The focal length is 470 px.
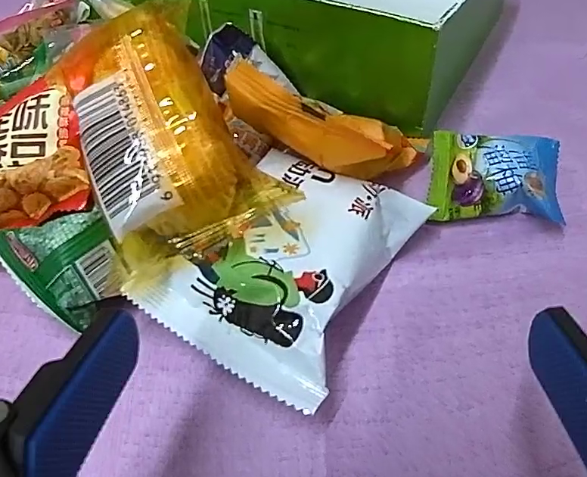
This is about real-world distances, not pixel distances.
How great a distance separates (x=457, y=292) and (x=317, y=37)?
5.06 inches

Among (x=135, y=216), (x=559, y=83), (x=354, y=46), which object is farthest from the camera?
(x=559, y=83)

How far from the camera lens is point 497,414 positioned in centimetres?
13.7

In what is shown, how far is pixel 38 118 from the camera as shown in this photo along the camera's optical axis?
177 millimetres

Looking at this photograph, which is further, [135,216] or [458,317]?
[458,317]

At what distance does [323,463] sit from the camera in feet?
0.44

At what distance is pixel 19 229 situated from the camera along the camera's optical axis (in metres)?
0.15

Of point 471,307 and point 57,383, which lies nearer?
point 57,383

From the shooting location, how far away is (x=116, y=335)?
0.337ft

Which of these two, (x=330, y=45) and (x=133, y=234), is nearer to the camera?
(x=133, y=234)

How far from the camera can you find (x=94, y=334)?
98 millimetres

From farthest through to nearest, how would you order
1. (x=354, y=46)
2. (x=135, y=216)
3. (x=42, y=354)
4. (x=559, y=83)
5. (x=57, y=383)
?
(x=559, y=83) > (x=354, y=46) > (x=42, y=354) > (x=135, y=216) > (x=57, y=383)

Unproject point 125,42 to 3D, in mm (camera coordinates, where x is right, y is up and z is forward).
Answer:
(-61, 67, 146)

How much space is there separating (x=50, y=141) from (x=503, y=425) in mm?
204

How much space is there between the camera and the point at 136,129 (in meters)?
0.13

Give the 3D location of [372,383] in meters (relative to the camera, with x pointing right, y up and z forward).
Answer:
(0.025, -0.049, 0.149)

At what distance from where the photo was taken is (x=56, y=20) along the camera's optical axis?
0.881 feet

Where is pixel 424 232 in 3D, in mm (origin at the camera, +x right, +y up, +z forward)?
(54, 2, 186)

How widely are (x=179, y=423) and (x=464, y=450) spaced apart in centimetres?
9.2

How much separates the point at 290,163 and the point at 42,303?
0.10 m

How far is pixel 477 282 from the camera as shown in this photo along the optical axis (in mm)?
169

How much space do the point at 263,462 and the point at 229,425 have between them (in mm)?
16

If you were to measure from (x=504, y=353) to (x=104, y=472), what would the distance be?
0.14 m
